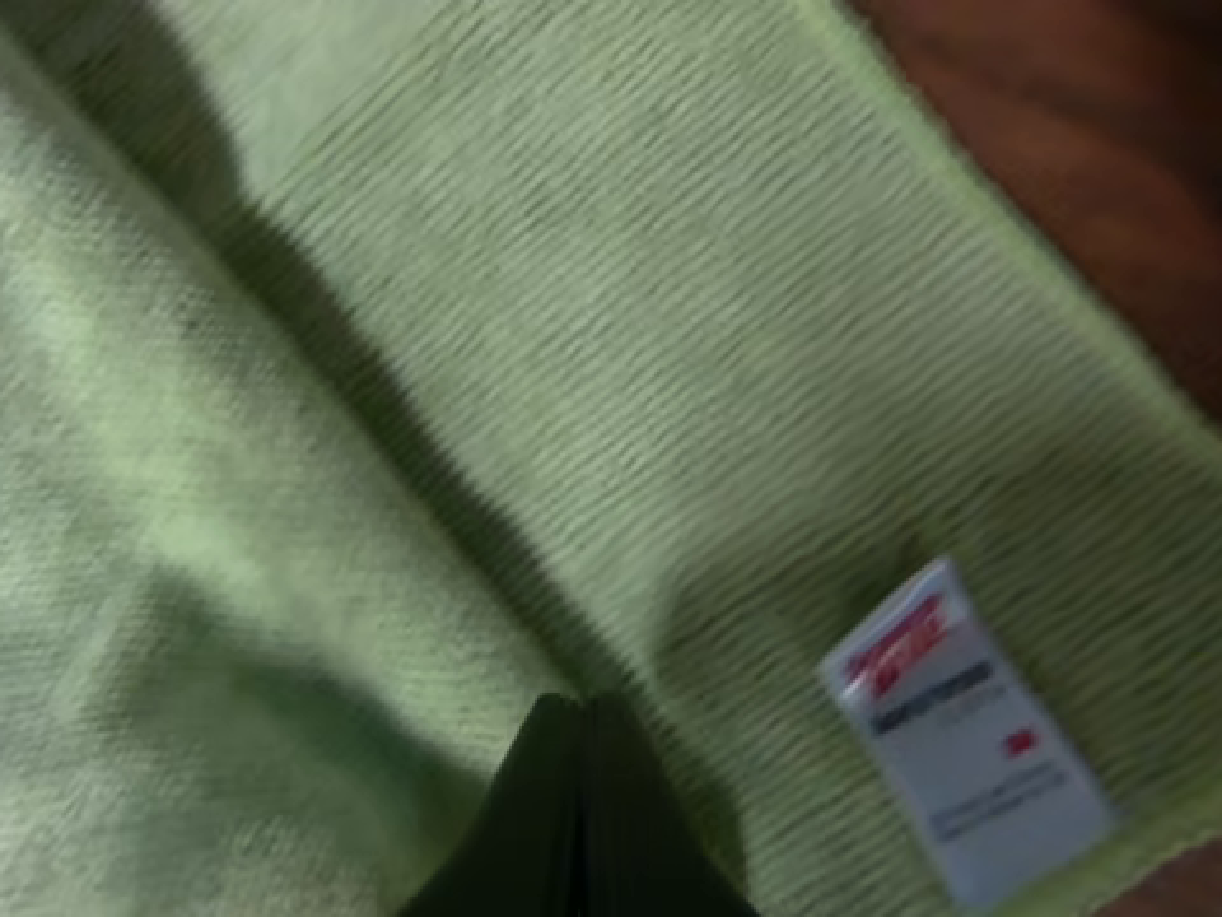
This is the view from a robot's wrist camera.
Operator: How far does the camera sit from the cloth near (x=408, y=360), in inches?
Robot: 4.8 inches
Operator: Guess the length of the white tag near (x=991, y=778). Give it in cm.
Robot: 4.0 centimeters
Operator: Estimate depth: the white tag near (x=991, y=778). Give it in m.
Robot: 0.108 meters
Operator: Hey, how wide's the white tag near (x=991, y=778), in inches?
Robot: 0.8 inches
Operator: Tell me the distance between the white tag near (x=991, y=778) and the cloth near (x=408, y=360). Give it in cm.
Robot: 9.9 centimeters
